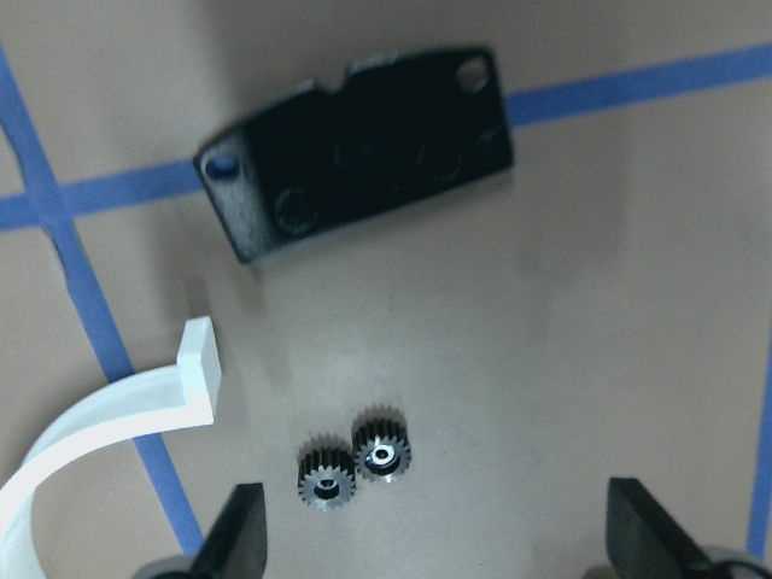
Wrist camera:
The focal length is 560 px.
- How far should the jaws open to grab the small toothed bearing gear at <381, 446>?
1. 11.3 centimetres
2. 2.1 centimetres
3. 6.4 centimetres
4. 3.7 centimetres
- 2. 2.1 centimetres
